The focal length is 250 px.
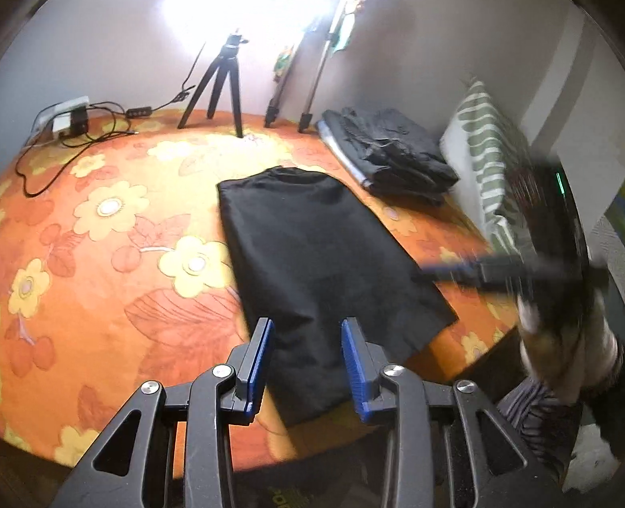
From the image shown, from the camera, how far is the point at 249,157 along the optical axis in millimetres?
359

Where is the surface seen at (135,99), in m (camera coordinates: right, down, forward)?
(-0.377, -0.335, 0.347)

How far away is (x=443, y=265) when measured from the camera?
0.563ft

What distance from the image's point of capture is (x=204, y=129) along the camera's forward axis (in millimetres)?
390

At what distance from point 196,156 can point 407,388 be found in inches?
14.65

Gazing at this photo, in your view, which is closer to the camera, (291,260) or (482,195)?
(291,260)

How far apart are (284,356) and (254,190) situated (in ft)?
0.589

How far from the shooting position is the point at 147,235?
200mm

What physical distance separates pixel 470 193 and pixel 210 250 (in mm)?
730

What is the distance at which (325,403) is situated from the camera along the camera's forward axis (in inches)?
5.11

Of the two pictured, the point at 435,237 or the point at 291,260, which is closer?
the point at 291,260

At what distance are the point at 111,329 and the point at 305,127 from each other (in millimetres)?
525

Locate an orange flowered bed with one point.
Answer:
[94, 255]

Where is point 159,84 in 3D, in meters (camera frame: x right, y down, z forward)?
(-0.319, -0.360, 0.349)

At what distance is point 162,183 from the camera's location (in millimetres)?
255

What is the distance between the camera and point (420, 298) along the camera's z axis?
20.7cm

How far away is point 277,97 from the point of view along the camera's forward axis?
17.14 inches

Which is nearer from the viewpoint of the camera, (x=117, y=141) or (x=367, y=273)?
(x=367, y=273)
